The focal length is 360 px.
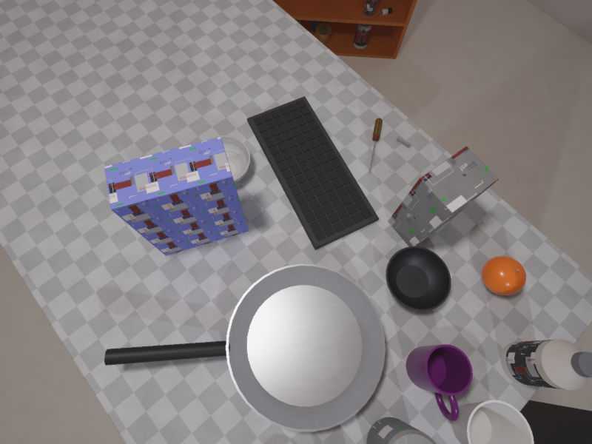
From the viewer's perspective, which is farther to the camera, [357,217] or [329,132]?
[329,132]

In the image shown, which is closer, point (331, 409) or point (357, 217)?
point (331, 409)

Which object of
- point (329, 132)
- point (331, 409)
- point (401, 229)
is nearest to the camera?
point (331, 409)

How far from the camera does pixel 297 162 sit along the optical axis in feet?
2.26

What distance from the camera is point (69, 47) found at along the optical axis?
79.1 centimetres

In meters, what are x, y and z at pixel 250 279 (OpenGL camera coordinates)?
(-0.078, -0.099, -0.621)

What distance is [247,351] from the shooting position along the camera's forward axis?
1.889 feet

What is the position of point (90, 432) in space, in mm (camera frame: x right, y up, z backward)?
(-747, -766, -1313)

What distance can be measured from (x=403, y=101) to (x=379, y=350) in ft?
5.29

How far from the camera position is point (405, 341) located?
0.59 meters

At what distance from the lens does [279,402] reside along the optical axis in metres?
0.55

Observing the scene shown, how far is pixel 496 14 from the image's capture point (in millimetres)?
2106

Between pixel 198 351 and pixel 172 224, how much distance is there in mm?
190

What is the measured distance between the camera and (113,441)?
4.280 feet

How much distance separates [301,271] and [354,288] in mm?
89

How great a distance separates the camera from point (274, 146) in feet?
2.28

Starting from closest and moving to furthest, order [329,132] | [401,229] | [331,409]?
[331,409], [401,229], [329,132]

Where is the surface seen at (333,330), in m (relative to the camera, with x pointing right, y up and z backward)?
(0.061, -0.177, -0.590)

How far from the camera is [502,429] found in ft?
1.73

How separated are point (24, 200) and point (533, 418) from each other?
1420 mm

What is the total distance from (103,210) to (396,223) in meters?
0.53
